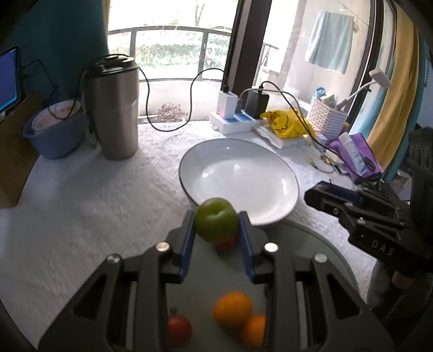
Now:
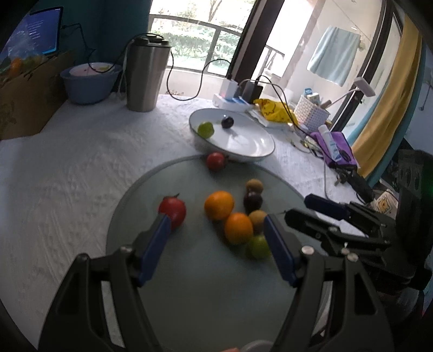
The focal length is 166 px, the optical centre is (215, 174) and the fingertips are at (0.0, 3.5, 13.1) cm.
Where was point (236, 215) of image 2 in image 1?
[255, 320]
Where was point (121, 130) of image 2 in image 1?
[97, 196]
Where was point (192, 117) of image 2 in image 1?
[182, 167]
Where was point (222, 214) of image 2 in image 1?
[238, 322]
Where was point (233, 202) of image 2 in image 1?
[250, 304]
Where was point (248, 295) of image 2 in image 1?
out of view
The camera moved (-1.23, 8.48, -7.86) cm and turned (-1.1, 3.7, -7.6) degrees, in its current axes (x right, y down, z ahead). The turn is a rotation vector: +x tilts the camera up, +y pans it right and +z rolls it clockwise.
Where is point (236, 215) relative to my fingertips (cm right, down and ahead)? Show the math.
In image 1: (255, 320)
Lens distortion: too large to triangulate
Depth ≈ 17.8 cm
Right of the camera = (x − centre x) × depth ÷ focal length = (236 − 215) × 17.8 ÷ 166 = 2.3 cm
Down from the camera = (y − centre y) × depth ÷ focal length = (215 − 174) × 17.8 ÷ 166 = 4.4 cm
From the fingertips = (right, down, depth) − fingertips = (2.3, 4.4, 17.8) − (0.0, 3.5, 13.1) = (2.3, 0.9, 4.7) cm
Is that point where the fingertips would close? no
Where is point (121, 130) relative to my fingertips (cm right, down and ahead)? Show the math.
In image 1: (97, 196)
Lens distortion: too large to triangulate
Depth ≈ 25.9 cm
Right of the camera ≈ -17.1 cm
Down from the camera ≈ -8.1 cm
From the fingertips = (right, down, depth) − fingertips = (-17.1, -8.1, 25.9) − (0.0, 3.5, 13.1) = (-17.1, -11.6, 12.8) cm
Is that point where the fingertips would close? no
